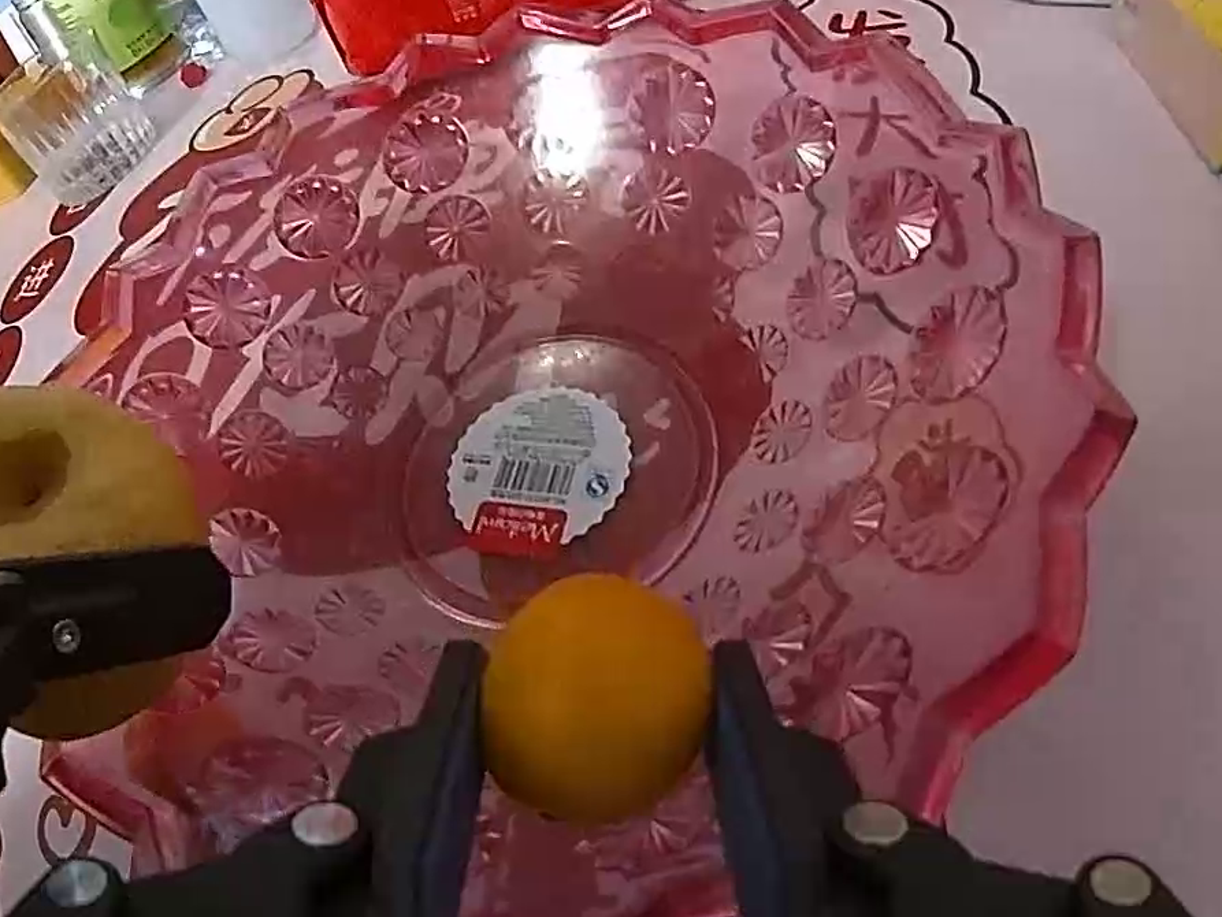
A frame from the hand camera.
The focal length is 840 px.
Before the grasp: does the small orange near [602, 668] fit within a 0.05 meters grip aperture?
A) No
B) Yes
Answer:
B
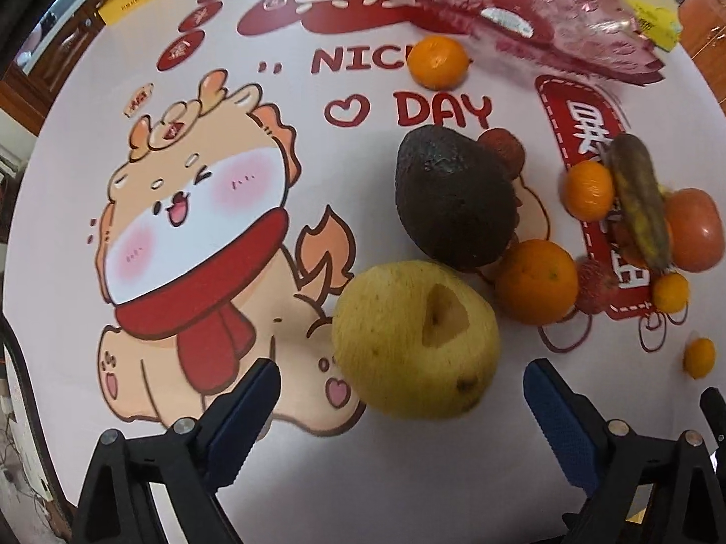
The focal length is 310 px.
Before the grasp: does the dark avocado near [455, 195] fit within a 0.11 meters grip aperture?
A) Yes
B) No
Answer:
A
